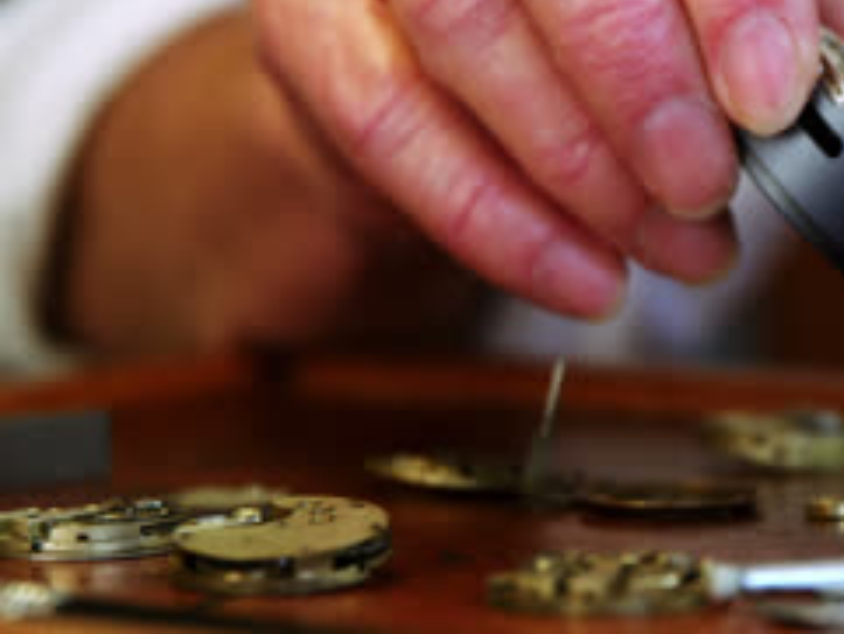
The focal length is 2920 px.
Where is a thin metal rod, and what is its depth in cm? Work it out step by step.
Pixel: (544, 432)
Endpoints: (530, 492), (562, 359)
Size in pixels = √((562 - 530)² + (492 - 359)²) = 137 px
Real size ≈ 2.1 cm
Depth = focal length · real size / size in pixels = 2920 · 2.1 / 137 = 44.8 cm
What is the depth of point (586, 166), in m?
0.469
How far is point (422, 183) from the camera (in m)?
0.491
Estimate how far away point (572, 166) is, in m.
0.469
